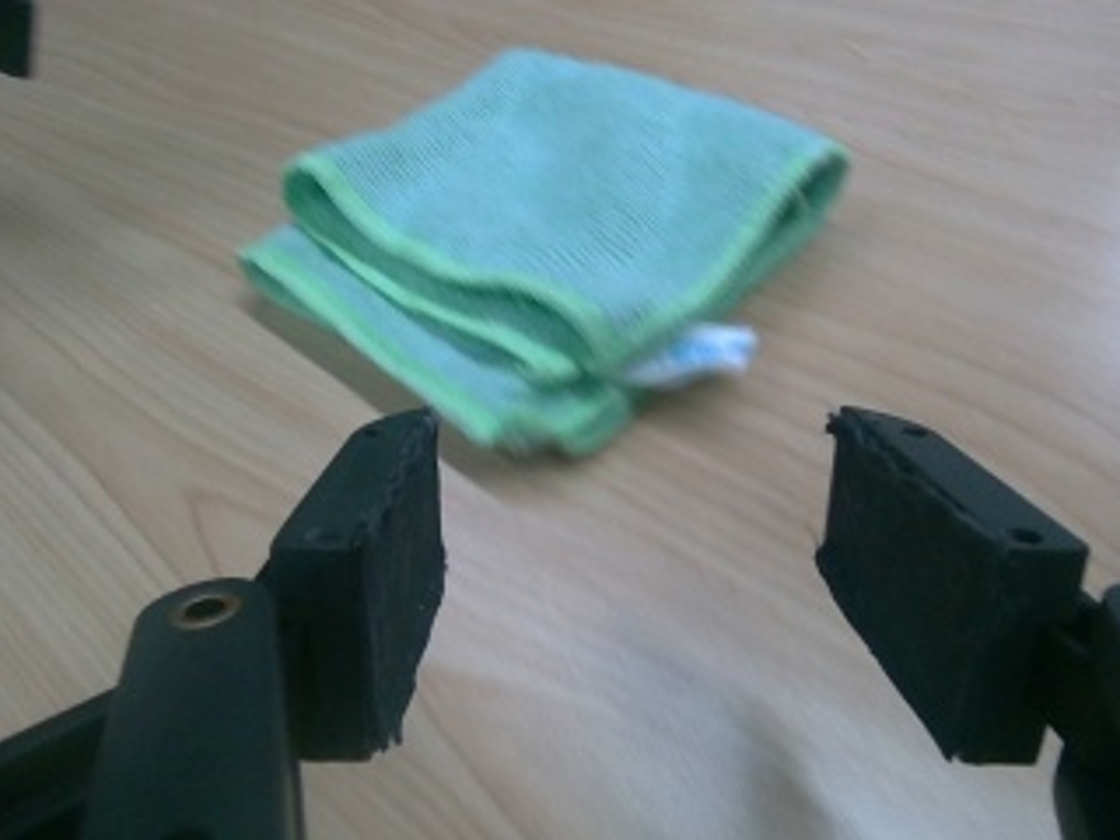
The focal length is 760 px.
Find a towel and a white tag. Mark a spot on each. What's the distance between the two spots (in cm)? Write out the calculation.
Towel: pixel (561, 218), depth ≈ 20.3 cm
White tag: pixel (712, 351), depth ≈ 17.3 cm
Gap in the image plane ≈ 5.1 cm
Depth gap = 20.3 - 17.3 = 3.0 cm
Distance = sqrt(gap in the image plane^2 + depth gap^2) = sqrt(5.1^2 + 3.0^2) = 5.9 cm
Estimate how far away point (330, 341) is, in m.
0.207
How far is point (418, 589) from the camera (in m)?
0.082
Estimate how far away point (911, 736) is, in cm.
12.7
